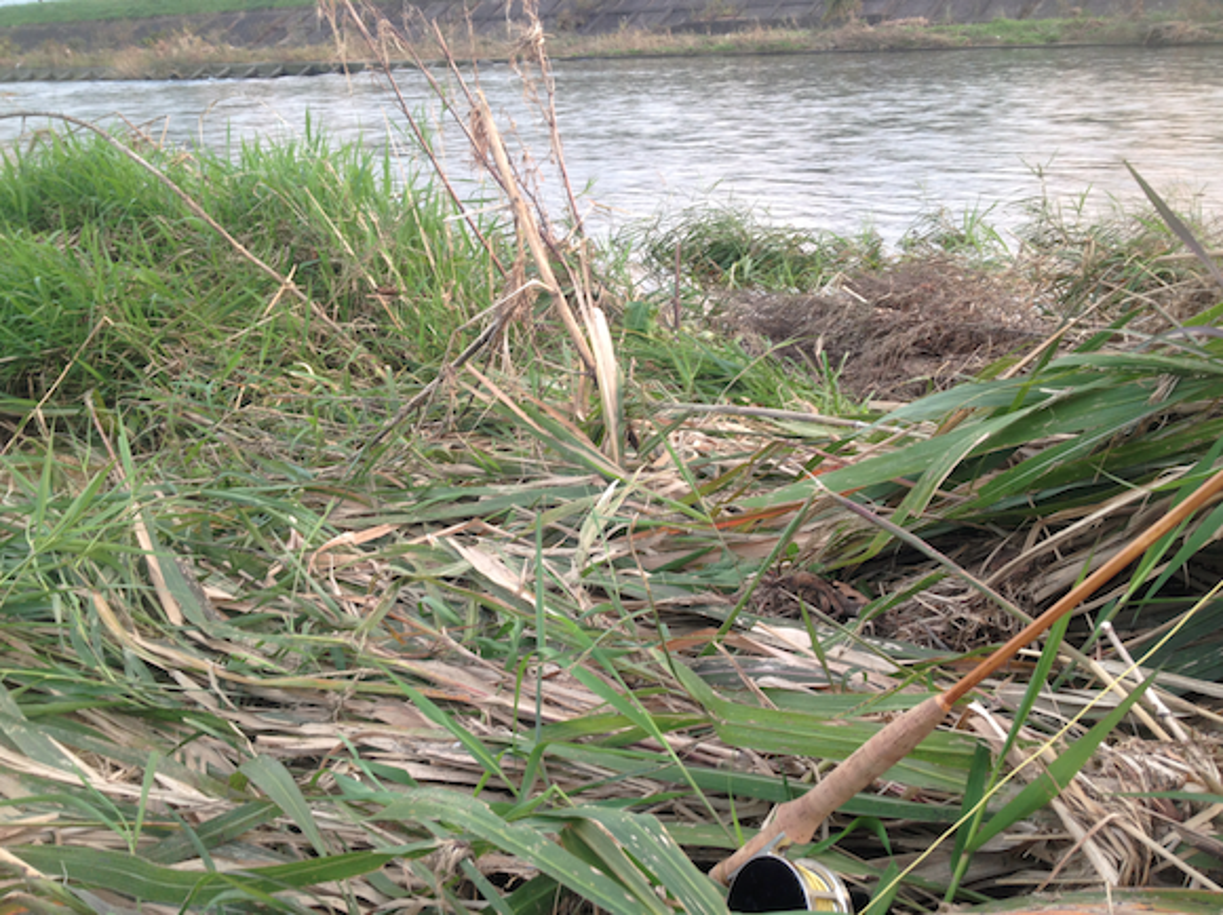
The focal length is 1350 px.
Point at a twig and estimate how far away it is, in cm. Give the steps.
Position in the image: (783, 416)
Edge pixels: (661, 403), (926, 437)
Size in the image = √((926 - 661)² + (437 - 403)²) = 267 px
True size ≈ 40.0 cm
Distance = focal length · true size / size in the image = 1350 · 40.0 / 267 = 202.2 cm
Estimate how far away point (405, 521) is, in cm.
217.3
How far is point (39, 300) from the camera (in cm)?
287.2
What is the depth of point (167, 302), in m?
2.938
